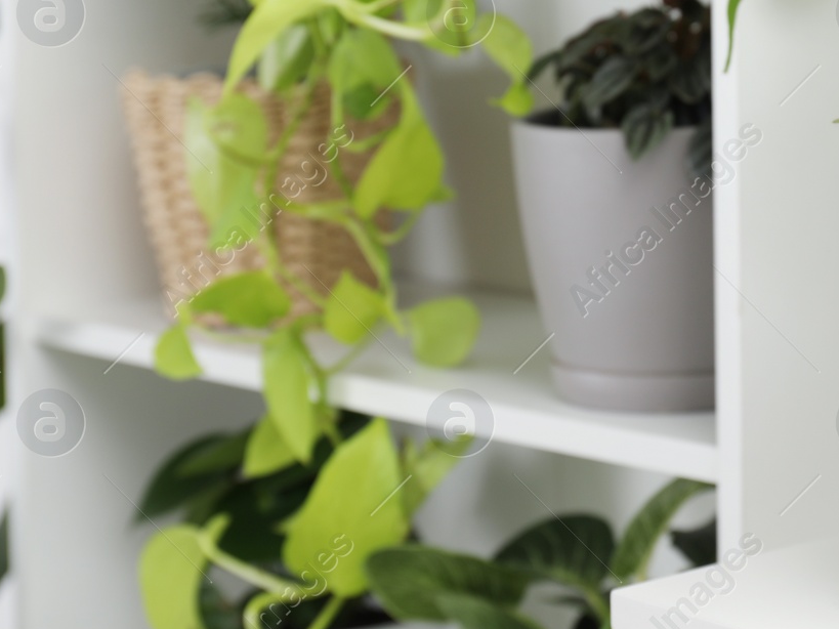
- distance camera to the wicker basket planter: 1.34 m
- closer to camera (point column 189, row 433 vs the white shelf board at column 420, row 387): The white shelf board at column 420, row 387
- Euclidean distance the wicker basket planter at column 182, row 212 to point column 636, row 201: 0.35 m
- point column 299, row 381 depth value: 1.23 m
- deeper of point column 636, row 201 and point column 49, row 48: Point column 49, row 48
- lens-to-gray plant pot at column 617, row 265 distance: 1.13 m
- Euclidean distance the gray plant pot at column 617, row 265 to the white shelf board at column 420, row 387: 0.15 m
